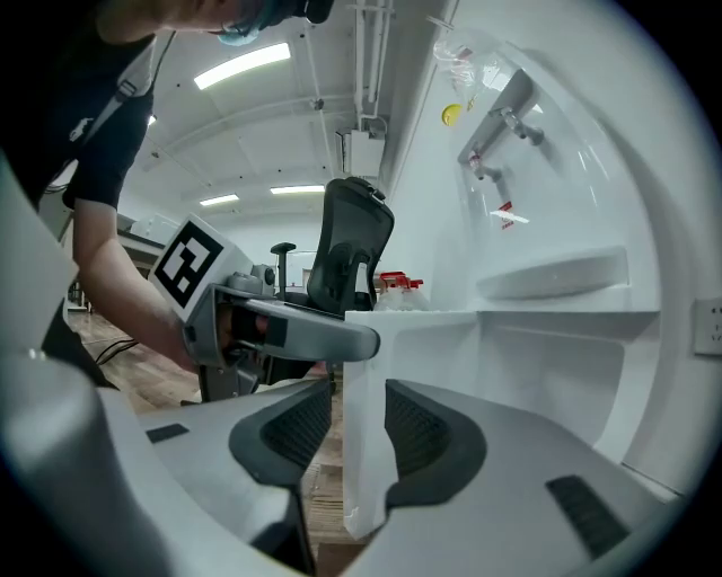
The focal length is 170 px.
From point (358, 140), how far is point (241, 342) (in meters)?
3.025

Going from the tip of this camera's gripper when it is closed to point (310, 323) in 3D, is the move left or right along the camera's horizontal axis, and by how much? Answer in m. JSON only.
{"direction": "left", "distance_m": 0.028}

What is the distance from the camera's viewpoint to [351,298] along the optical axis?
0.797 meters

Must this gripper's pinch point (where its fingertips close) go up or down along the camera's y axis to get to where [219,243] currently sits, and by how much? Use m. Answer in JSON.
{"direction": "up", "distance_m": 0.087}

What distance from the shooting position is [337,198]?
718 millimetres

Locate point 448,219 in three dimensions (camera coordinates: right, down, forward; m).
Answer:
(0.510, -0.434, 0.888)

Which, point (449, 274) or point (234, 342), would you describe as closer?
point (234, 342)

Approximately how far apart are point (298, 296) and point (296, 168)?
3.751 metres

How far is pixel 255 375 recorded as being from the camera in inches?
4.81

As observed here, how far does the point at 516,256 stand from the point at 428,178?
1270 millimetres

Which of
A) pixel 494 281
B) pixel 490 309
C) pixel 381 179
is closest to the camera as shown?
pixel 494 281

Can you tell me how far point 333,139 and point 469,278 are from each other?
126.96 inches

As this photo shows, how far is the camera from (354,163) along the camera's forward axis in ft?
8.306

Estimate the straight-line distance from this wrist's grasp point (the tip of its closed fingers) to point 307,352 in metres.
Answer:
0.033

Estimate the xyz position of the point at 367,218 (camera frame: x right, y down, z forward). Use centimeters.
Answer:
(3.2, -40.4, 87.0)

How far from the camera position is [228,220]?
4.228 meters

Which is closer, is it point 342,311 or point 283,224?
point 342,311

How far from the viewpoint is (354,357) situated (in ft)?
0.395

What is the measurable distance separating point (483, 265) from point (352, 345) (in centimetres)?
30.0

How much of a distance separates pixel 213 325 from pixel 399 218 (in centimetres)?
229.0

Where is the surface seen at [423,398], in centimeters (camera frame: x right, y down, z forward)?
(3.1, 5.3, 7.5)

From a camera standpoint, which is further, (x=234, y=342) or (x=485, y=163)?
(x=485, y=163)

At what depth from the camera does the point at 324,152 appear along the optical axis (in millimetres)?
2785

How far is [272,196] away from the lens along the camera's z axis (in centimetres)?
386.5

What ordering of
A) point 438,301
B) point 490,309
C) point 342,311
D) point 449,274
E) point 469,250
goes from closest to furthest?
point 490,309
point 469,250
point 342,311
point 449,274
point 438,301

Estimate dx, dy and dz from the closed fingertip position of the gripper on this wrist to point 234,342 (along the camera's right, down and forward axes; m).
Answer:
(-0.088, -0.017, 0.001)

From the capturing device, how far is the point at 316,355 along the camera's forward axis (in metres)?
0.113
